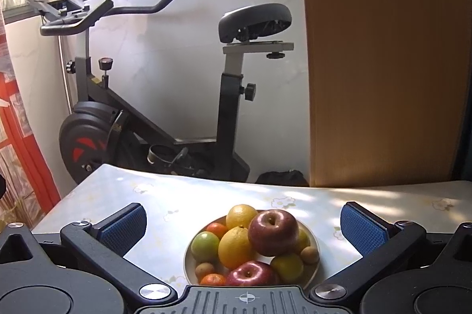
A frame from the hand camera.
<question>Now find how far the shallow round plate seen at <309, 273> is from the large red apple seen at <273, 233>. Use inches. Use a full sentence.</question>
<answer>The actual distance between the large red apple seen at <273, 233> and the shallow round plate seen at <309, 273> is close to 3.1 in.</answer>
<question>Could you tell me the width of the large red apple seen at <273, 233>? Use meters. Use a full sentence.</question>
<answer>The breadth of the large red apple seen at <273, 233> is about 0.065 m.</answer>
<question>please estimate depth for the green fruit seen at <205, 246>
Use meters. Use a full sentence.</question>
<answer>The depth of the green fruit seen at <205, 246> is 0.405 m.</answer>
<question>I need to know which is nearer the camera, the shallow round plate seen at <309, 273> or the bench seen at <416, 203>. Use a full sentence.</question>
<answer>Between the bench seen at <416, 203> and the shallow round plate seen at <309, 273>, the nearer to the camera turns out to be the shallow round plate.</answer>
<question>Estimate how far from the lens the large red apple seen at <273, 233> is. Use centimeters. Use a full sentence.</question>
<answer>In camera coordinates, the large red apple seen at <273, 233> has a depth of 35.5 cm.</answer>
